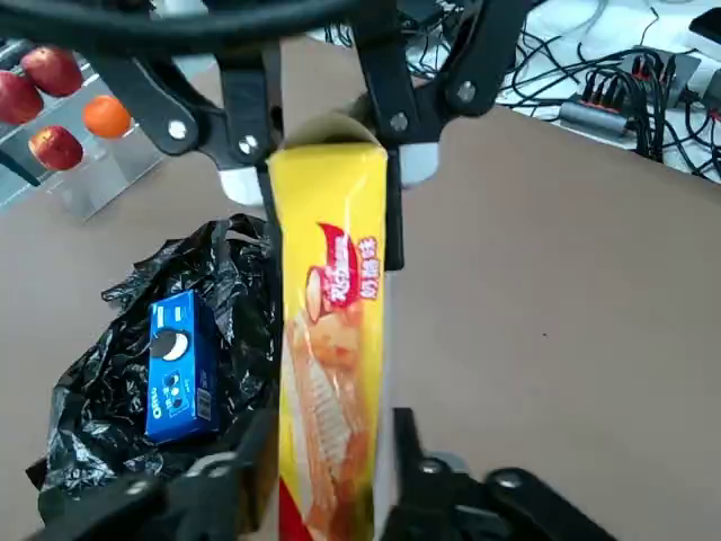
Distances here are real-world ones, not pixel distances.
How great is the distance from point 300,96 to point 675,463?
806 mm

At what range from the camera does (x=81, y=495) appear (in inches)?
16.60

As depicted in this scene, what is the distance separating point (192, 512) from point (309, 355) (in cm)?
4.2

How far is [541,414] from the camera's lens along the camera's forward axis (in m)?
0.436

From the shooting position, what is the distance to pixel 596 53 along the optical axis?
730mm

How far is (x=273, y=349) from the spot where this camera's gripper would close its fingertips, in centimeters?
32.3

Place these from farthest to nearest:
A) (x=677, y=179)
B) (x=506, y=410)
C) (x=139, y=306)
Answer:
(x=139, y=306) > (x=677, y=179) > (x=506, y=410)

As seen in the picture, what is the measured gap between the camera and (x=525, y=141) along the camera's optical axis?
65.1cm

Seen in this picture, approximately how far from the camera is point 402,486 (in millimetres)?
101

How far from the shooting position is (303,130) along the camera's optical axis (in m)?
0.120

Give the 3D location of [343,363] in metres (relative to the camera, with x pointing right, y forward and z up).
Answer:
(-0.005, 0.112, -0.023)

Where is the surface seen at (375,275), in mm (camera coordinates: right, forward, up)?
(3, 108, -1)

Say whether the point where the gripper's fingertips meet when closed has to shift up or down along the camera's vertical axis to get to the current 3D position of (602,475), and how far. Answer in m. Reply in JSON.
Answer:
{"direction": "down", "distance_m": 0.130}

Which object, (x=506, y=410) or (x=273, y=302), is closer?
(x=506, y=410)

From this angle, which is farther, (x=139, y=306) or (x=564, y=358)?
(x=139, y=306)

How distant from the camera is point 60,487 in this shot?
421 mm

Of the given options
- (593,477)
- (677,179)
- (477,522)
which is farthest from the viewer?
(677,179)

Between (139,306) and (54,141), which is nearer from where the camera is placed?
(139,306)

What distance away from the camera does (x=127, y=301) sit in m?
0.632

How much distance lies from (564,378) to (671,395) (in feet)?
0.311

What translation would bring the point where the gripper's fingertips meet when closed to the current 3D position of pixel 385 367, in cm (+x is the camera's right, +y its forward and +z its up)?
(3.6, 34.6, -5.5)

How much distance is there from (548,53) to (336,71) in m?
0.397

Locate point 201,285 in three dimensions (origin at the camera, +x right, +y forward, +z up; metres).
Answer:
(-0.225, 0.607, -0.018)

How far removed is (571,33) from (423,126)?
0.830 m

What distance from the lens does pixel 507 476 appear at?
0.102m

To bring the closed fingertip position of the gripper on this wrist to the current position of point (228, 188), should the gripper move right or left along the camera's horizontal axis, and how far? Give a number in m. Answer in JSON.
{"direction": "left", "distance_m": 0.036}

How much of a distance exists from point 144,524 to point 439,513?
6.6 centimetres
